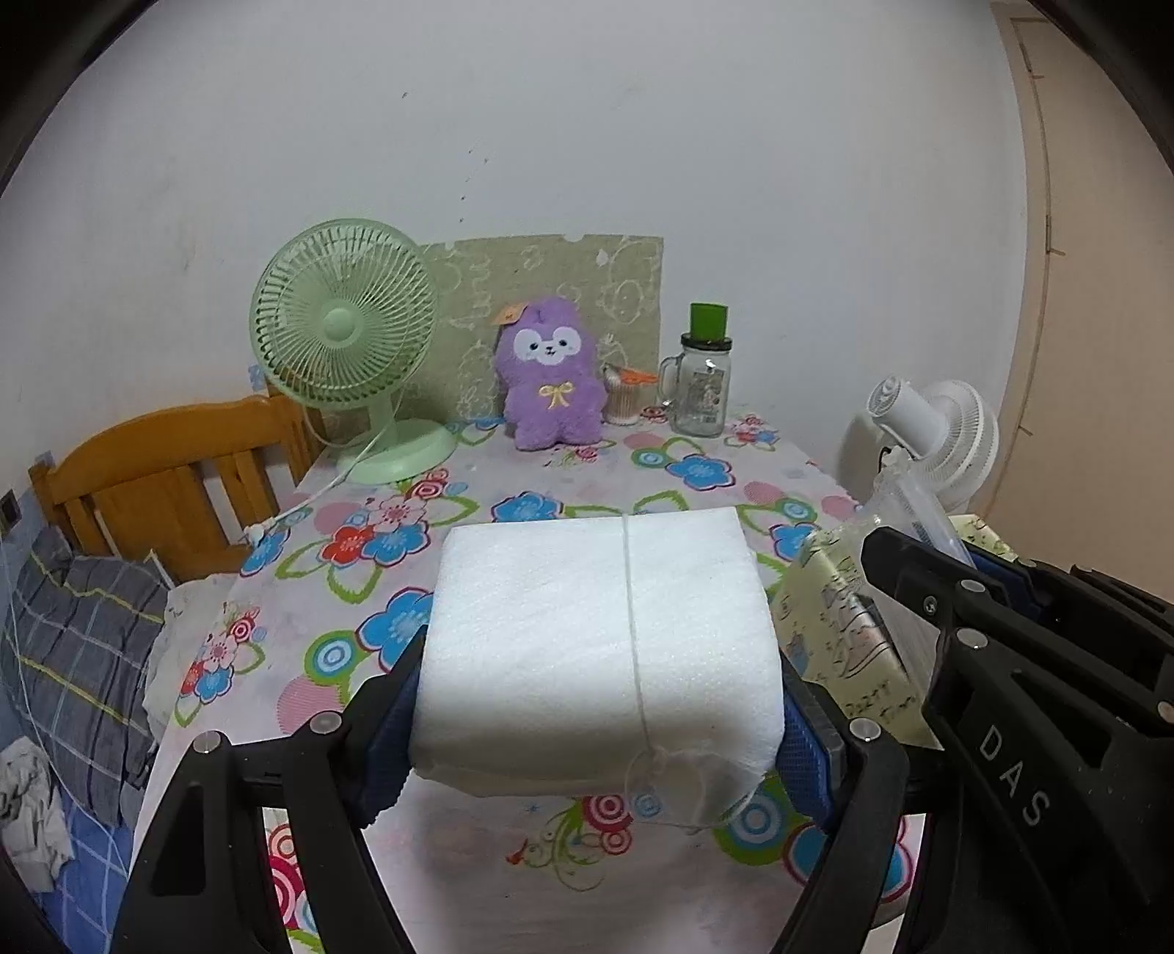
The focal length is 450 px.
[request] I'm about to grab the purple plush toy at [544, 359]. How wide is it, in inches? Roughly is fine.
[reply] approx. 5 inches
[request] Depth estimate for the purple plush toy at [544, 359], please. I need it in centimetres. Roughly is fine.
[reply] approx. 57 centimetres
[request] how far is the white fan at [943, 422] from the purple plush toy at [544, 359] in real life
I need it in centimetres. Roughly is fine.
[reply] approx. 74 centimetres
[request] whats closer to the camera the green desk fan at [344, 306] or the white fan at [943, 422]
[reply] the green desk fan
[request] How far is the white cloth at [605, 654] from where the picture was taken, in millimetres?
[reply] approx. 89 millimetres
